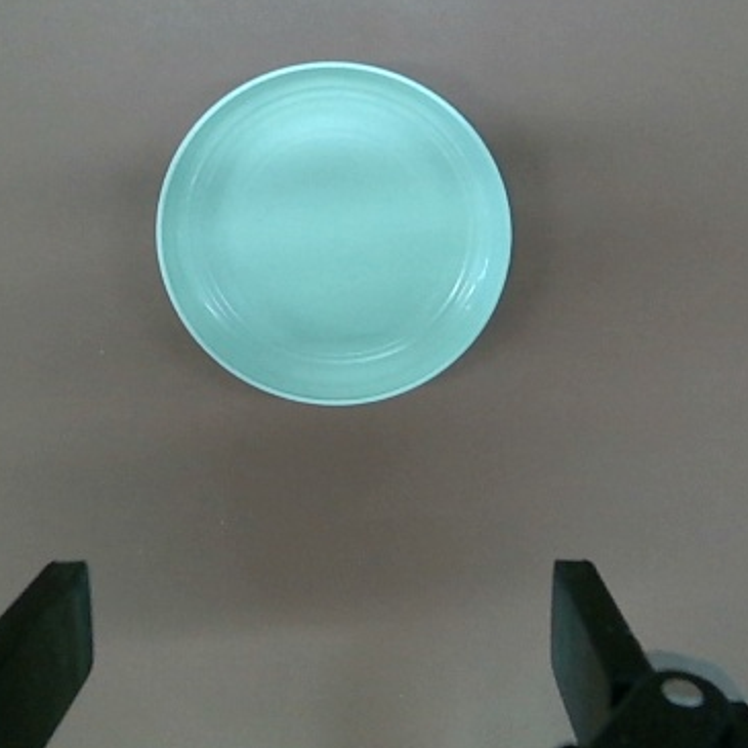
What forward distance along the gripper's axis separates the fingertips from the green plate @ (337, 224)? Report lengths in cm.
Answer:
About 30 cm.
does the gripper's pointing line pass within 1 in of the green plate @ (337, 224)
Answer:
No.
